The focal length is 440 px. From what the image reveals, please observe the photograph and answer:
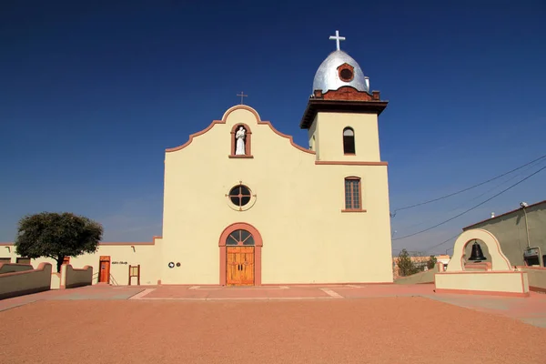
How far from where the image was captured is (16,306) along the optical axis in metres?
13.8

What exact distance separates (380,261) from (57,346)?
681 inches

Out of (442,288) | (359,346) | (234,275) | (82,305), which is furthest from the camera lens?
(234,275)

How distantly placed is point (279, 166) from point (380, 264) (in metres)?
7.42

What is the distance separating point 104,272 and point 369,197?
2321 cm

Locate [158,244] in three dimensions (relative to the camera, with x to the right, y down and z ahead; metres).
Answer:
(-7.66, 4.18, 29.42)

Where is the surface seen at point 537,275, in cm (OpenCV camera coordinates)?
(1072, 378, 1778)

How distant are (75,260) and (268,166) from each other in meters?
20.9

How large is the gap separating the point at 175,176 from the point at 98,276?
681 inches

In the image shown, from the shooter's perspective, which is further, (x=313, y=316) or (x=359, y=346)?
(x=313, y=316)

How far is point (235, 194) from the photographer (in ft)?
75.5

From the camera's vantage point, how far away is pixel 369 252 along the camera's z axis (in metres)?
23.1

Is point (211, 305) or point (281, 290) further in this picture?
point (281, 290)

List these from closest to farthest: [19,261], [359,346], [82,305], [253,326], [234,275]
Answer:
[359,346] → [253,326] → [82,305] → [234,275] → [19,261]

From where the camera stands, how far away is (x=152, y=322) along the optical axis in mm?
11398

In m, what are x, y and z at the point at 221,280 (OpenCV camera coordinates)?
(-2.57, 4.94, 21.92)

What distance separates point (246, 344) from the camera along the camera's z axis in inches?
364

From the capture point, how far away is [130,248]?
35188 millimetres

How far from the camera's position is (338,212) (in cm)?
2320

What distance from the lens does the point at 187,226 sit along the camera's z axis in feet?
73.4

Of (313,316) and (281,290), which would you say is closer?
(313,316)

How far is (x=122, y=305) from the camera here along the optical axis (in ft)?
45.8

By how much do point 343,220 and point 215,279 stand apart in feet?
24.0
